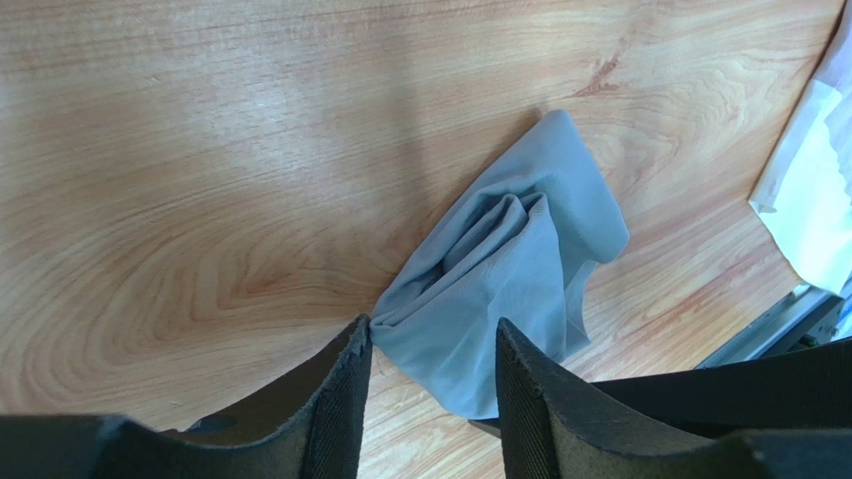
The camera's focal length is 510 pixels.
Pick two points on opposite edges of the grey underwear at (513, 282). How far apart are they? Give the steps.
Physical span ~ 9.2 cm
Endpoints: (421, 386), (604, 181)
Apparent span = sqrt((604 - 421)**2 + (386 - 181)**2) = 275 px
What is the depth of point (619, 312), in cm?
25.1
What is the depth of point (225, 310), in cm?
12.9
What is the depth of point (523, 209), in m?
0.160
